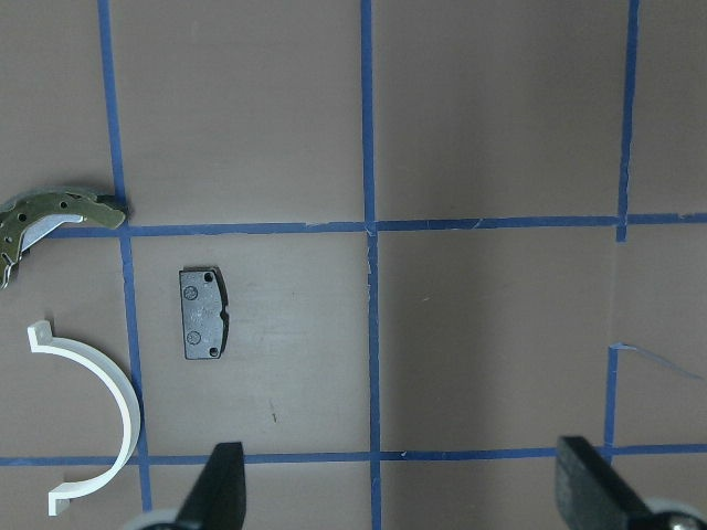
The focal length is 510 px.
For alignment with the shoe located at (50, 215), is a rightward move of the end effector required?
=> no
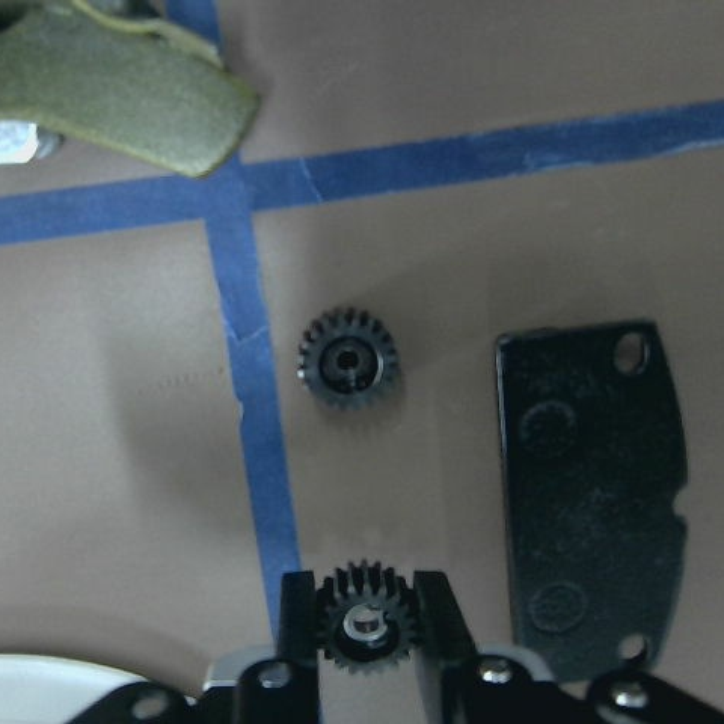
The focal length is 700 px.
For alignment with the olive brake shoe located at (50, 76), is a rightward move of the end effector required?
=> no
